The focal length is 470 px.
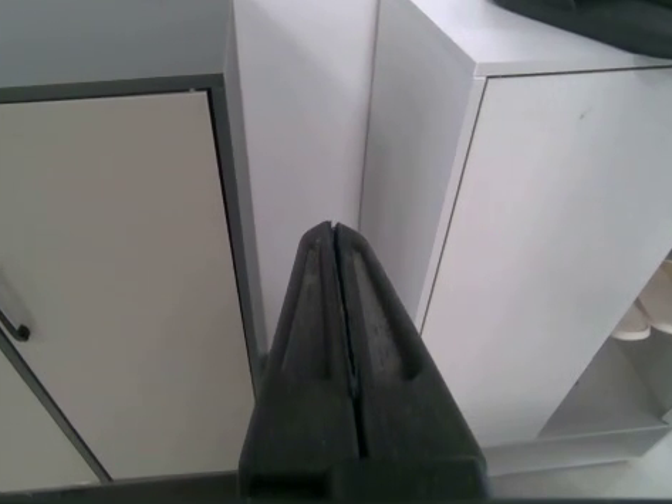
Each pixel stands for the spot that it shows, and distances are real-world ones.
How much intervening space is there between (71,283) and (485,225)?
0.364m

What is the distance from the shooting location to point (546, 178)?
393 mm

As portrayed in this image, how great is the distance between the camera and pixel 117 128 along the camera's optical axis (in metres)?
0.302

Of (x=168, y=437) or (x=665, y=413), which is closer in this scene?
(x=168, y=437)

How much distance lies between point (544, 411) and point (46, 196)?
677 millimetres

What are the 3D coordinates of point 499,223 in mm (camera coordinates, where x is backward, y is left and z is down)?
(-419, -141, -25)

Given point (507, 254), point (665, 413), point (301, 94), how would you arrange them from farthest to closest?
point (665, 413) → point (301, 94) → point (507, 254)

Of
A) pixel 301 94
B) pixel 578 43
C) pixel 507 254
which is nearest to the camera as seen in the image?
pixel 578 43

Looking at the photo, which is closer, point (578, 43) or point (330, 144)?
point (578, 43)

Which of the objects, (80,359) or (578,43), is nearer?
(578,43)

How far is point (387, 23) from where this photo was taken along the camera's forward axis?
0.506 meters

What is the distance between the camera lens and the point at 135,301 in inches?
16.20

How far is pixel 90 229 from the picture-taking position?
351 millimetres

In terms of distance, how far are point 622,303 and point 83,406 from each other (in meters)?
0.616

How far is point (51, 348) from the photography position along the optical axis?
17.16 inches

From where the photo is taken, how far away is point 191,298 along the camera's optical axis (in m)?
0.422

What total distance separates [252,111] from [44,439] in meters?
0.490

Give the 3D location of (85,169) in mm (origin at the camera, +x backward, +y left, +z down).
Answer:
(-318, 179, -59)

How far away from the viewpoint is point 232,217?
0.370 meters

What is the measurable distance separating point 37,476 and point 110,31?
0.604m

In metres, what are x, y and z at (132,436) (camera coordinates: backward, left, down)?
(-0.570, 0.261, 0.237)

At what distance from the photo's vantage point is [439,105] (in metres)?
0.384
